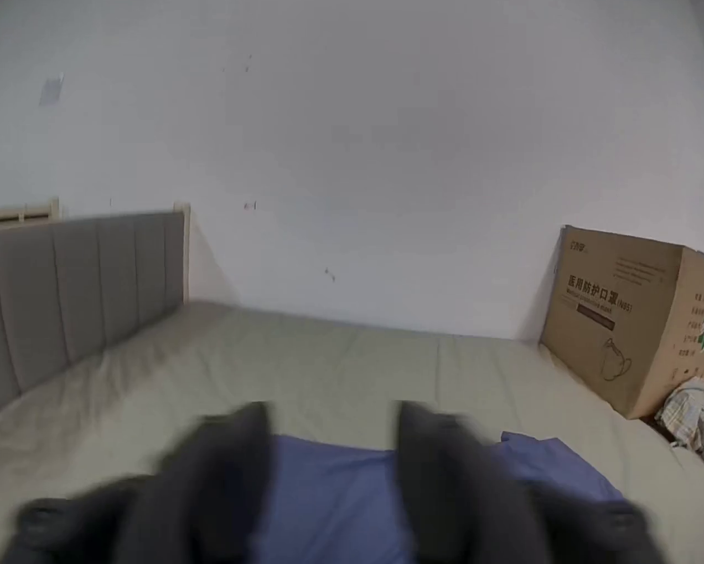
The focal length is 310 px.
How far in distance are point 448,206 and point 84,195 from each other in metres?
1.661

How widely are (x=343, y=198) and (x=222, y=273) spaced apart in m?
0.565

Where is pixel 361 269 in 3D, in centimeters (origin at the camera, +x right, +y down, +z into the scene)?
(3.6, -4.6, 116.2)

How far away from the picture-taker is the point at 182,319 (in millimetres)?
980

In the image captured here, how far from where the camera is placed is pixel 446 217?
1.107m

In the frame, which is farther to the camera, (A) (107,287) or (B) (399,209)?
(B) (399,209)

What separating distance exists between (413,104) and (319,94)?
13.81 inches

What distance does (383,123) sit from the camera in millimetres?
1035

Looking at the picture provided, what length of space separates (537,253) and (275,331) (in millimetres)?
1042

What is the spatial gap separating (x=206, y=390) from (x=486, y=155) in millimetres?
1172

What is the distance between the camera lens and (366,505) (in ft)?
1.327

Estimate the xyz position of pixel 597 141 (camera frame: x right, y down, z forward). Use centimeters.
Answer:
(106.9, -58.5, 99.2)

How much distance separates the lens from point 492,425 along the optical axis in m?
0.629

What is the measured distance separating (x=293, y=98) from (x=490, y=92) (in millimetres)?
754

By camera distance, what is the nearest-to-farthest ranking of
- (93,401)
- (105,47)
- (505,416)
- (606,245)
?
(93,401) < (505,416) < (606,245) < (105,47)

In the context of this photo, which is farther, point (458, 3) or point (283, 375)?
point (458, 3)

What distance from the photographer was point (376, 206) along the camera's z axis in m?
1.107

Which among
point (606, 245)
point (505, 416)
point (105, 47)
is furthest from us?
point (105, 47)

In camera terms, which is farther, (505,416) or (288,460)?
(505,416)

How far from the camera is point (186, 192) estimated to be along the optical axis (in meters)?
1.113

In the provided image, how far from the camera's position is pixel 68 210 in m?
1.139

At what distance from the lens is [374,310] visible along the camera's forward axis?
3.922 ft

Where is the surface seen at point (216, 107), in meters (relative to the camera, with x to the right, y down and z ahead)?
(-0.529, -0.688, 1.031)
